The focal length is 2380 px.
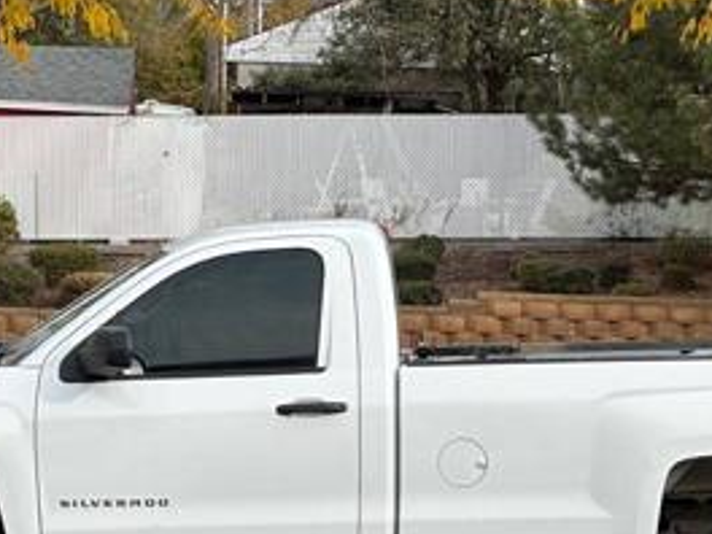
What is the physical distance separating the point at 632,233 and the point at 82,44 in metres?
26.1

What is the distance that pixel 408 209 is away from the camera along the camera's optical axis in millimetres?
37271

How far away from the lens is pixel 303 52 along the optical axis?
51.8 meters

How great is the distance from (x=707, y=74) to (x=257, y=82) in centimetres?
2600

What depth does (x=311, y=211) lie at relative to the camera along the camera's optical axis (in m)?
37.0

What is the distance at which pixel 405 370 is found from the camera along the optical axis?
9.44 m

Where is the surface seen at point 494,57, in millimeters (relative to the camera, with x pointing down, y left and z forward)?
(-4018, -2672, 45877)

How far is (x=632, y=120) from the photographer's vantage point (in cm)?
2957

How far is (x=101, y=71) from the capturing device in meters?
49.3

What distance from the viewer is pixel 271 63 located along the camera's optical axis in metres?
51.4

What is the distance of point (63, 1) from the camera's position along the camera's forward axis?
53.5 feet

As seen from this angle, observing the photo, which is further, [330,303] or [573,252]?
[573,252]

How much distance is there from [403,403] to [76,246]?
25.0m

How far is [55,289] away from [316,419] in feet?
78.2

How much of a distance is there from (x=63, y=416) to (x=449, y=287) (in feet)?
79.2

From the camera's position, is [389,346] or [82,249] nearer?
[389,346]

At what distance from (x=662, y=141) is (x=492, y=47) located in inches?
655

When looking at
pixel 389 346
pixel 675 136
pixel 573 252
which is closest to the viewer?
pixel 389 346

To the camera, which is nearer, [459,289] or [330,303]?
[330,303]

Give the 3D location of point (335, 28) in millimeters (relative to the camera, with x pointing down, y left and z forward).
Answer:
(-4889, 413, 48950)

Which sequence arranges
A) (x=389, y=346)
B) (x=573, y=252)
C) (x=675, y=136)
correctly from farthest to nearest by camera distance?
(x=573, y=252)
(x=675, y=136)
(x=389, y=346)

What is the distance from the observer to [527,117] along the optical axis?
3499 cm

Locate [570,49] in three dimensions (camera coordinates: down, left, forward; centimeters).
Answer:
(-280, -277, 3076)
